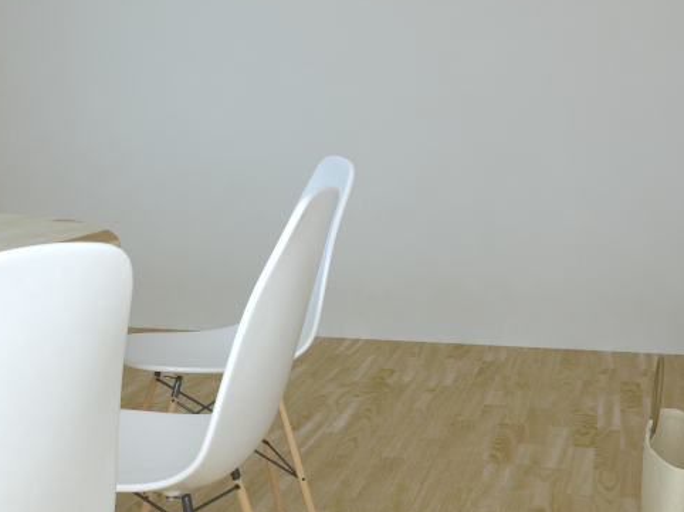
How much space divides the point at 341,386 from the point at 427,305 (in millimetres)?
897

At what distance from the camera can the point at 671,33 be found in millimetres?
4937

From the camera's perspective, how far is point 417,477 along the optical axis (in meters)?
3.46

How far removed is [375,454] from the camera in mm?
3681

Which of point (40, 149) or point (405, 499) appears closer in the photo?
point (405, 499)

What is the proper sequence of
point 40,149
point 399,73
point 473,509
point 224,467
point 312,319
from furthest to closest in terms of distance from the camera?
point 40,149 → point 399,73 → point 473,509 → point 312,319 → point 224,467

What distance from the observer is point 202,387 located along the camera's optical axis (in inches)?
177

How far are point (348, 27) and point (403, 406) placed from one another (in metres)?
1.77

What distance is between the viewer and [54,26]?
5497mm

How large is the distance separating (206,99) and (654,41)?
6.22ft

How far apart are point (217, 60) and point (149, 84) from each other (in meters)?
0.32

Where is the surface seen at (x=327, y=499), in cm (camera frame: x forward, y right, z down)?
(328, -4, 63)

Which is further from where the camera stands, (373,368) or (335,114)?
(335,114)

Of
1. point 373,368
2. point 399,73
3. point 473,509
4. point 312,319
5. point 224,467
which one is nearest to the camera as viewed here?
point 224,467

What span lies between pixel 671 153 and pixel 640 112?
0.69ft

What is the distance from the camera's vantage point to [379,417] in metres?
4.09

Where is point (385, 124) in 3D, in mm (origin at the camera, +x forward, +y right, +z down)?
(5238, 182, -552)

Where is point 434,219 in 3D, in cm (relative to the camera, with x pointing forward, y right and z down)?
(525, 39, -15)

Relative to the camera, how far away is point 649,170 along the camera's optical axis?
503 centimetres

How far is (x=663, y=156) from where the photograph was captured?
501cm

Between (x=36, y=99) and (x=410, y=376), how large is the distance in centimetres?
212

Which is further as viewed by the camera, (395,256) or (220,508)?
(395,256)

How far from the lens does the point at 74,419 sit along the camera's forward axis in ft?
4.28
